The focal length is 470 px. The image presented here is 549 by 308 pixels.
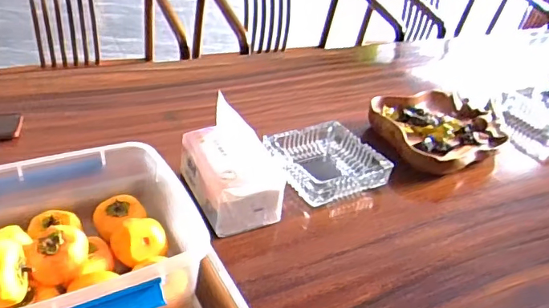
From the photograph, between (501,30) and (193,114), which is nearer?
(193,114)

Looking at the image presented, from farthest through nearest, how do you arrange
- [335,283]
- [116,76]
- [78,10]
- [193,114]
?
[78,10] > [116,76] > [193,114] > [335,283]

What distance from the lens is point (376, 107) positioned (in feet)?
2.96

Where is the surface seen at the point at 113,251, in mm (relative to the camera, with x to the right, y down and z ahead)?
(-183, 111, 513)

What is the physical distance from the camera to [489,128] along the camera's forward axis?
92.1cm

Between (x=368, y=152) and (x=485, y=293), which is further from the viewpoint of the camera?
(x=368, y=152)

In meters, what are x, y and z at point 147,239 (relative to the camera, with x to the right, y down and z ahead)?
(-0.145, 0.097, 0.517)

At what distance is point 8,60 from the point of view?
7.518 ft

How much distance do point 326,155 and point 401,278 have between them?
283mm

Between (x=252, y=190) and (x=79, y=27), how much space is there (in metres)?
1.28

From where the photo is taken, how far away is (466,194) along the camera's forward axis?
777 millimetres

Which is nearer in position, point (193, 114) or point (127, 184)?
point (127, 184)

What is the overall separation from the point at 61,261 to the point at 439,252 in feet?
1.56

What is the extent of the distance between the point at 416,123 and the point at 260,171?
402 millimetres

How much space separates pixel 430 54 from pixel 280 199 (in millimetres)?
2357

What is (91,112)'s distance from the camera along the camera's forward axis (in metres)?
0.85

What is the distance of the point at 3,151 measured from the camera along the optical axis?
70.2 centimetres

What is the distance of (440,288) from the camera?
0.59 metres

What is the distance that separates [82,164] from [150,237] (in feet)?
0.42

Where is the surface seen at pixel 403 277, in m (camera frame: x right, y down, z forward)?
(0.160, 0.156, 0.601)

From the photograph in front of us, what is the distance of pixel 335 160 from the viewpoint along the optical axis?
81.7cm

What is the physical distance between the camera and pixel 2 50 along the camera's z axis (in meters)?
2.42

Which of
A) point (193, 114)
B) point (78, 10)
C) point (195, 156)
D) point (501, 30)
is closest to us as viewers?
point (195, 156)
